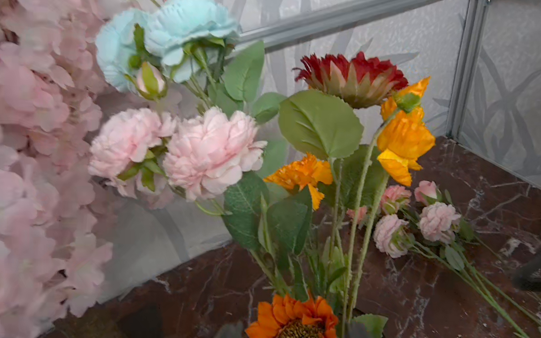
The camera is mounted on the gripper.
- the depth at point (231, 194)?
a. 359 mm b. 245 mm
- b
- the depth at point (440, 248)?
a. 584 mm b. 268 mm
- a
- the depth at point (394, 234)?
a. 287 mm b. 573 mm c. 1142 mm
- b
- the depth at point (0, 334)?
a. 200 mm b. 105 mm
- a
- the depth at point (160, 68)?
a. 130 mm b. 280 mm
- b
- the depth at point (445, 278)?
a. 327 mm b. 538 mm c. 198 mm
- b
